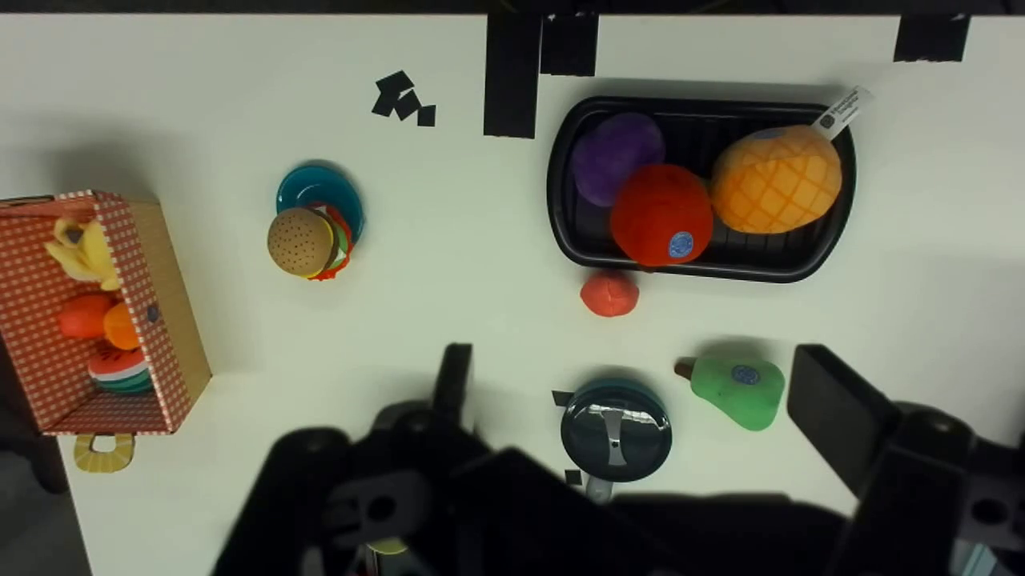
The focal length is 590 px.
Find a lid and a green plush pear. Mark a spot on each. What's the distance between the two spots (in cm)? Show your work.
Lid: at (617, 434), depth ≈ 59.9 cm
Green plush pear: at (738, 385), depth ≈ 53.3 cm
Difference in the image plane ≈ 11.6 cm
Depth difference = 59.9 - 53.3 = 6.6 cm
Total distance = sqrt(difference in the image plane^2 + depth difference^2) = sqrt(11.6^2 + 6.6^2) = 13.3 cm
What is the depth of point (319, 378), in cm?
69.3
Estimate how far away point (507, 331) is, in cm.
62.5
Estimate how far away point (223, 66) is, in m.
0.592
